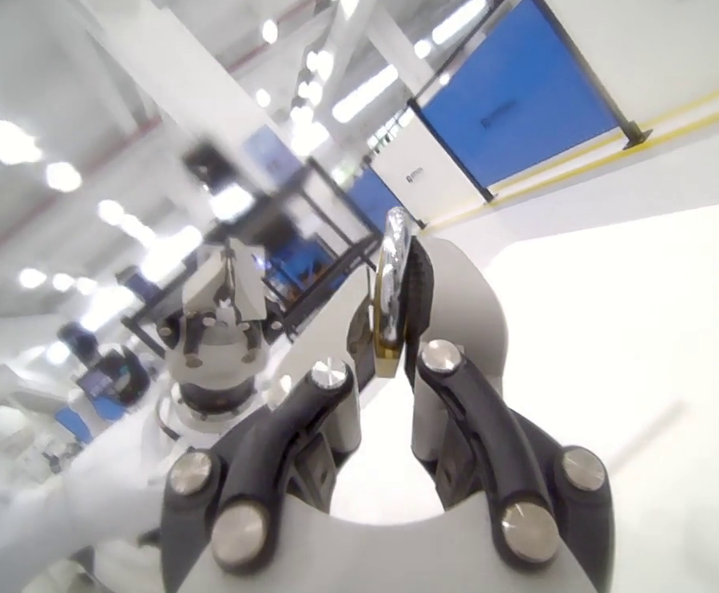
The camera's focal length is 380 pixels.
The point at 102,176 sits 4.06 m from the camera.
The point at 1,100 sits 2.62 m from the camera.
Of the point at 47,322 and the point at 185,47, the lower depth value goes to the point at 185,47.
Looking through the camera, the point at 165,178 is about 4.56 m away.
The range from the camera to the point at 131,171 is 4.24 m.
The distance separating the point at 165,178 and the point at 102,176 is roughly 0.65 m.
In this image, the depth of the point at 251,557 is roughly 0.07 m.
